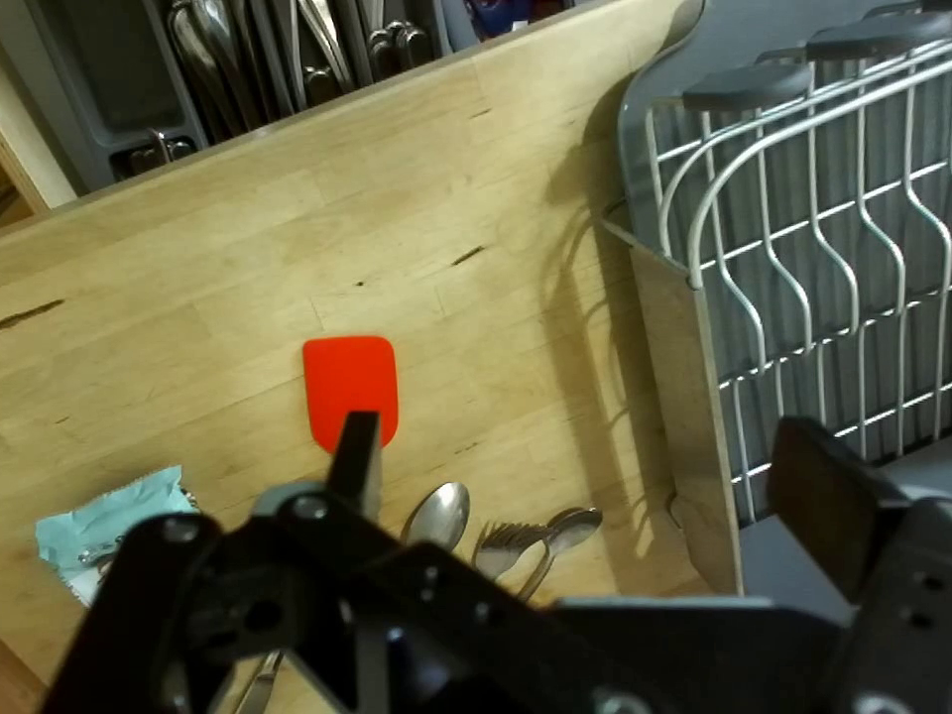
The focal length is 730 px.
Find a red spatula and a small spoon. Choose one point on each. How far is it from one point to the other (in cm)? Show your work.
Red spatula: at (352, 383), depth ≈ 45.2 cm
Small spoon: at (573, 529), depth ≈ 54.2 cm
Gap across the image ≈ 19.1 cm
Depth gap = 54.2 − 45.2 = 9.0 cm
Total distance = √(gap across the image² + depth gap²) = √(19.1² + 9.0²) = 21.1 cm
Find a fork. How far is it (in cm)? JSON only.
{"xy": [502, 552], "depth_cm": 55.2}
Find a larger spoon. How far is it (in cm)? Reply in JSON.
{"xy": [440, 513], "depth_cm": 51.6}
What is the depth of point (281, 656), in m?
0.546
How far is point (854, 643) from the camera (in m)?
0.078
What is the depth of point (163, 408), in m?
0.434
